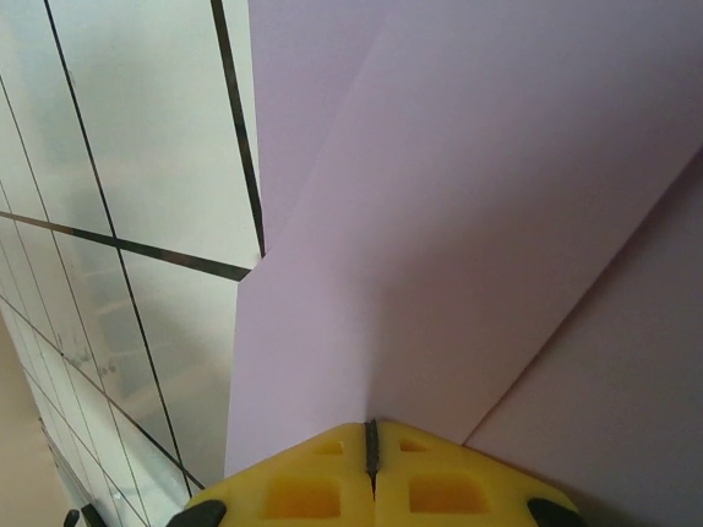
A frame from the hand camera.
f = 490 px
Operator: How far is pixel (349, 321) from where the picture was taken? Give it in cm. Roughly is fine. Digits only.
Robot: 9
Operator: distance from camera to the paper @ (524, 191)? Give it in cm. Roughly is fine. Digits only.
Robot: 6
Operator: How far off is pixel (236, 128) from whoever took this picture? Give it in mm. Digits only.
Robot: 98
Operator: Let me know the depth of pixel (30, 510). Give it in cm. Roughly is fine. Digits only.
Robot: 67
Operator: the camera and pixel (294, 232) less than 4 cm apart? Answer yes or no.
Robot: no
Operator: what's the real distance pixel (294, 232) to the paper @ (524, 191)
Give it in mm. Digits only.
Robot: 48
